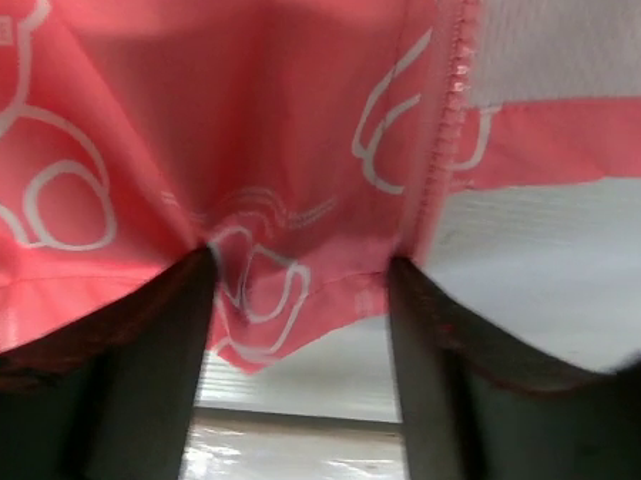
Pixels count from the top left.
Input: After the wrist spins the camera 180 degrees about its viewing axis, where does the zipper teeth near (x=449, y=97) appear, right or left?
a. left
b. right
Output: a.
Input: For a narrow frame that holds only half the photo, left or right, which half should go in so the zipper teeth near (x=449, y=97) is included?
a. right
b. left
Output: a.
Input: Turning the image 90 degrees clockwise, in which half would the jacket near (x=221, y=69) land, bottom or top?
a. top
b. bottom
Output: a.
